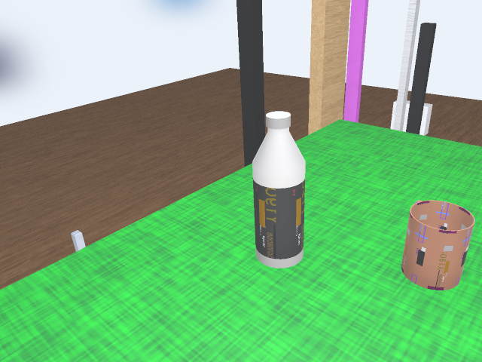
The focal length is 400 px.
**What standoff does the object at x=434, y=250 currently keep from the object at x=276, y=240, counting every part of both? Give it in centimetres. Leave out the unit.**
12.9

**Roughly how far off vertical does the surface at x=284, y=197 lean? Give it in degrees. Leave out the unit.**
0

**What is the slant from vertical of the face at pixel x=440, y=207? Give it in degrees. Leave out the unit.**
0

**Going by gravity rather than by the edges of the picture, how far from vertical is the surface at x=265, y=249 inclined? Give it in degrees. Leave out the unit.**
0

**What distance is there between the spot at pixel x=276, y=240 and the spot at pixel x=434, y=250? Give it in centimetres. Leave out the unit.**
18.7

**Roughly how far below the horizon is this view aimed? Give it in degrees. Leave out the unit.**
26

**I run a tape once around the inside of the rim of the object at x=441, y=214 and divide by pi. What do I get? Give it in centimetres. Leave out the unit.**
6.8

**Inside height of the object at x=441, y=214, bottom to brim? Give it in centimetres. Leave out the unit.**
7.9

